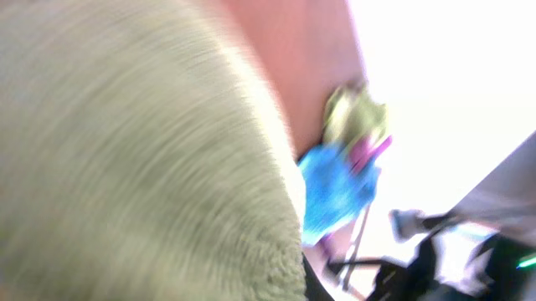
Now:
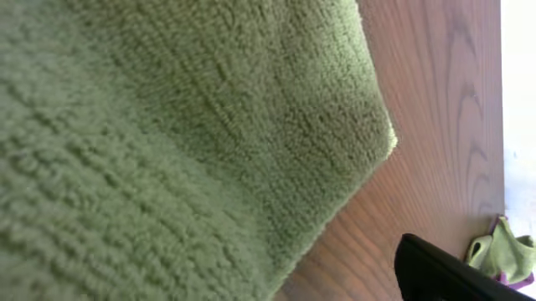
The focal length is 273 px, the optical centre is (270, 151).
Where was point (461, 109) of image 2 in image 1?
out of view
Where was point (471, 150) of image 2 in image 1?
out of view
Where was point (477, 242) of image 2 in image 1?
[333, 103]
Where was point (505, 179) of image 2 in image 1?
[357, 38]
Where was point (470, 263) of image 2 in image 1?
[328, 128]
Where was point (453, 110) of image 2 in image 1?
out of view
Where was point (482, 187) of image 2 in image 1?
[324, 25]
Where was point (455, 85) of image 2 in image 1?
out of view
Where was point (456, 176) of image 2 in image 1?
out of view
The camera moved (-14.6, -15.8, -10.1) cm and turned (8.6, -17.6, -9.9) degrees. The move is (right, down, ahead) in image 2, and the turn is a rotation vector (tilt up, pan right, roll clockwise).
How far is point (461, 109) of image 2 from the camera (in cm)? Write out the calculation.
In image 1: out of view, so can't triangulate
Depth ≈ 28.9 cm
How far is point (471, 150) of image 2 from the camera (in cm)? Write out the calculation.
In image 1: out of view, so can't triangulate
Depth ≈ 35.3 cm
